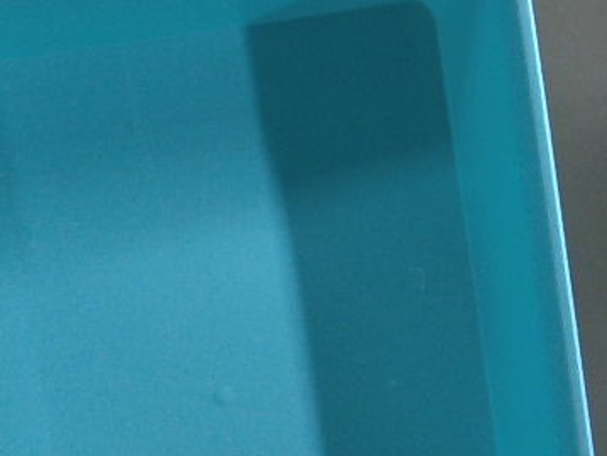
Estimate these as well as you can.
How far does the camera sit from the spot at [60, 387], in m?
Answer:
0.335 meters
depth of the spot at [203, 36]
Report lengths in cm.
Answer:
32.2 centimeters
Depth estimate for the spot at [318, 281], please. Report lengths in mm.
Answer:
329 millimeters
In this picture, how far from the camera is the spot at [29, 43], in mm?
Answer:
302 millimeters
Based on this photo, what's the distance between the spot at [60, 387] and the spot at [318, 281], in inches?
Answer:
4.6 inches
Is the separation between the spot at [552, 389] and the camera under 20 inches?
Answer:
yes
